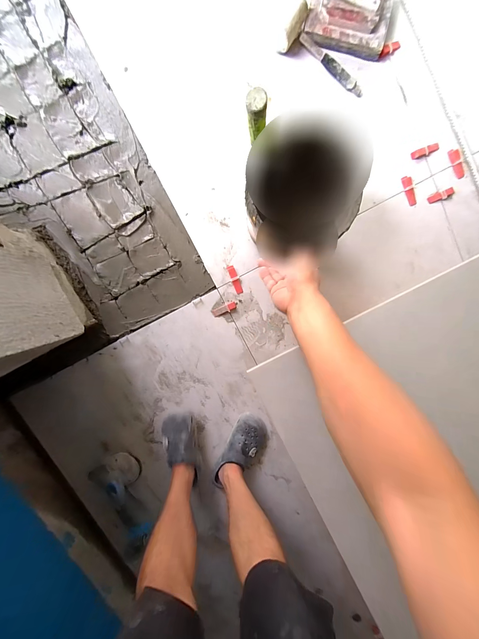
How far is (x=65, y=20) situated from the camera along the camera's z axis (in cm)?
66.4

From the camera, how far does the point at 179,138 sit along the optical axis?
0.723 meters

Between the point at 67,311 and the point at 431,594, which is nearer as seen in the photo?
the point at 431,594

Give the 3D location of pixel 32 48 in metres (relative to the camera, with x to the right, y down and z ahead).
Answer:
(-0.574, -0.751, 0.678)

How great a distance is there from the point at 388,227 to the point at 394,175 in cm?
15.2

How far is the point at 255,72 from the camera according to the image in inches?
27.54

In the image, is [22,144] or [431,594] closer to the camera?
[431,594]

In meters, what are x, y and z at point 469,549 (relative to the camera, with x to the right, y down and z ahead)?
(0.153, 0.153, 0.163)

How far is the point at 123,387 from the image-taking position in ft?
2.594

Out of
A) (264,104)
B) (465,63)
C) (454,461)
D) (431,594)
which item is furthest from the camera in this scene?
(465,63)

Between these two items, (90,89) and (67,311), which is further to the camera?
(90,89)

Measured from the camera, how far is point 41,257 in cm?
59.9

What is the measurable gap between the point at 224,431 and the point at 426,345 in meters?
0.636

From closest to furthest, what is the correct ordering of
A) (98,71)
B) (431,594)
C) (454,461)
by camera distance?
(431,594), (454,461), (98,71)

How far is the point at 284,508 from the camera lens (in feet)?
2.914

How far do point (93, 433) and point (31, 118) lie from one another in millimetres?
964

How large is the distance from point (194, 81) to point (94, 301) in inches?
27.76

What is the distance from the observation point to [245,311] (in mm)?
784

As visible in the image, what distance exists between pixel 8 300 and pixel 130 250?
350 mm

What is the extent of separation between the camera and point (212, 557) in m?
0.987

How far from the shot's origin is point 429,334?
461 millimetres

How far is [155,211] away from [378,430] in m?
0.766

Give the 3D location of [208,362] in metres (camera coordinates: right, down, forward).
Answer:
(-0.102, 0.140, 0.796)
